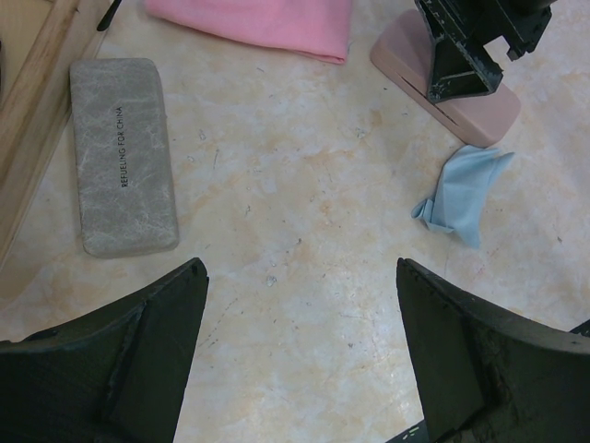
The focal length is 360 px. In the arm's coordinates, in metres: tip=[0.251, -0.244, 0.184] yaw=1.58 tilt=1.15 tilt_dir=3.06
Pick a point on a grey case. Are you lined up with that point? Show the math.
Grey case: pixel (125, 186)
Spot straight below the gripper: (265, 297)
Gap right in the picture ~ -0.111 m
Gap up in the picture ~ 0.078 m
Picture right, in the arm's axes = (cos(yaw), sin(yaw)) = (cos(1.58), sin(1.58)) = (-0.009, 1.000)
Picture up, in the arm's axes = (-sin(yaw), cos(yaw)) = (-1.000, -0.009)
Move = gap right * picture right + gap up * picture up = -0.111 * (-0.009, 1.000) + 0.078 * (-1.000, -0.009) = (-0.077, -0.112) m
Goal = tip + move = (0.251, -0.244) + (-0.077, -0.112) = (0.174, -0.356) m
Distance to move = sqrt((-0.077)**2 + (-0.112)**2) = 0.136 m
Lined up (within 0.02 m)? 0.136 >= 0.02, so no
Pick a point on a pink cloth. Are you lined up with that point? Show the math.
Pink cloth: pixel (312, 28)
Spot straight below the gripper: (265, 297)
Gap right in the picture ~ 0.036 m
Gap up in the picture ~ 0.259 m
Picture right, in the arm's axes = (cos(yaw), sin(yaw)) = (cos(1.58), sin(1.58)) = (-0.009, 1.000)
Picture up, in the arm's axes = (-sin(yaw), cos(yaw)) = (-1.000, -0.009)
Move = gap right * picture right + gap up * picture up = 0.036 * (-0.009, 1.000) + 0.259 * (-1.000, -0.009) = (-0.259, 0.034) m
Goal = tip + move = (0.251, -0.244) + (-0.259, 0.034) = (-0.008, -0.210) m
Distance to move = sqrt((-0.259)**2 + 0.034**2) = 0.261 m
Lined up (within 0.02 m)? 0.261 >= 0.02, so no
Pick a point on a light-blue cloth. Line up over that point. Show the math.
Light-blue cloth: pixel (474, 168)
Spot straight below the gripper: (265, 297)
Gap right in the picture ~ 0.211 m
Gap up in the picture ~ 0.132 m
Picture right, in the arm's axes = (cos(yaw), sin(yaw)) = (cos(1.58), sin(1.58)) = (-0.009, 1.000)
Picture up, in the arm's axes = (-sin(yaw), cos(yaw)) = (-1.000, -0.009)
Move = gap right * picture right + gap up * picture up = 0.211 * (-0.009, 1.000) + 0.132 * (-1.000, -0.009) = (-0.134, 0.210) m
Goal = tip + move = (0.251, -0.244) + (-0.134, 0.210) = (0.117, -0.034) m
Distance to move = sqrt((-0.134)**2 + 0.210**2) = 0.249 m
Lined up before moving (within 0.02 m)? 0.249 >= 0.02, so no
